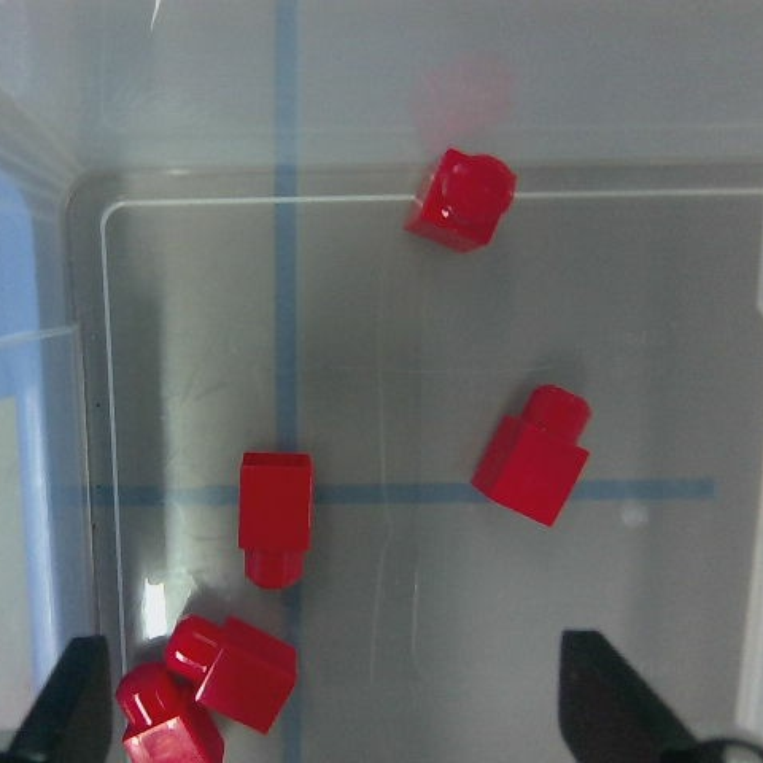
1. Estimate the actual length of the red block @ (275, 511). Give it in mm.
60mm.
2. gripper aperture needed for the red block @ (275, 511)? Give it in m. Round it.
0.03m.
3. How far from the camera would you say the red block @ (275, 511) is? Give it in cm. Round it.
32cm.
